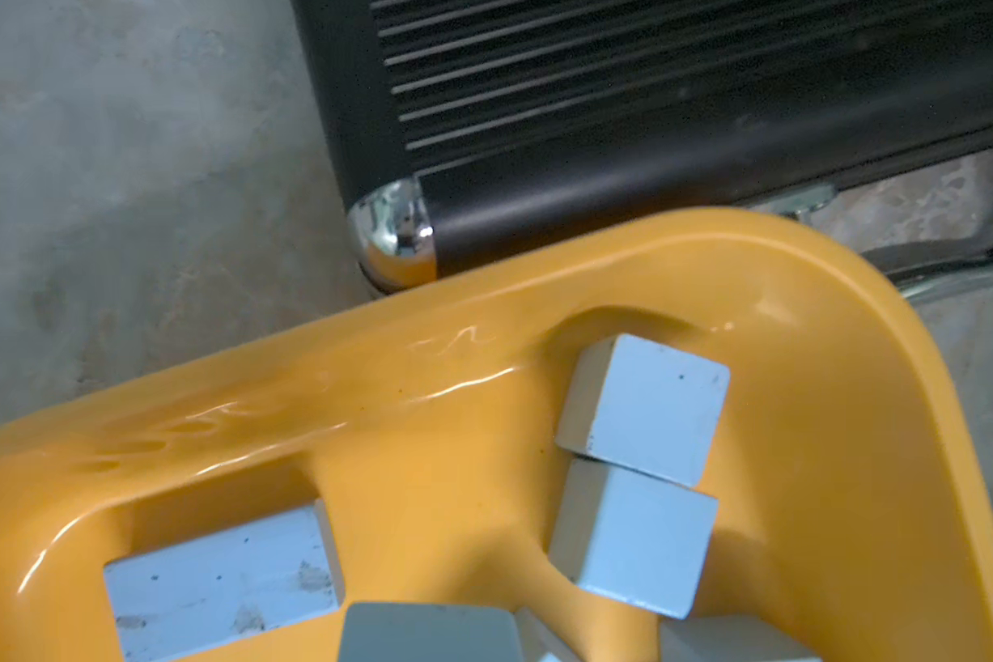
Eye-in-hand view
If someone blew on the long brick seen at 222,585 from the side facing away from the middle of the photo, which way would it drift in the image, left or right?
Right.

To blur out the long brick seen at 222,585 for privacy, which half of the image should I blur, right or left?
Left.

